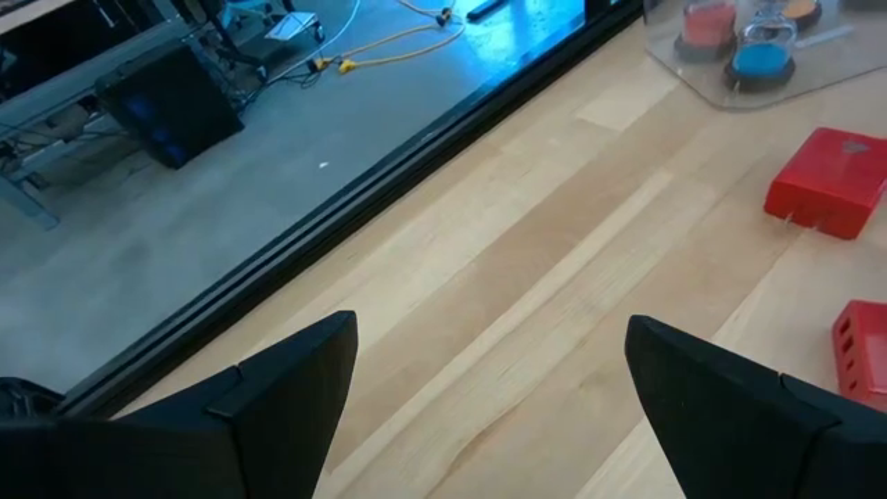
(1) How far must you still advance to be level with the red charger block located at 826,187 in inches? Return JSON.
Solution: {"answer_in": 5.5}
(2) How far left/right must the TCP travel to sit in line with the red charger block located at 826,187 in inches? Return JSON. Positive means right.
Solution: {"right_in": 7.6}
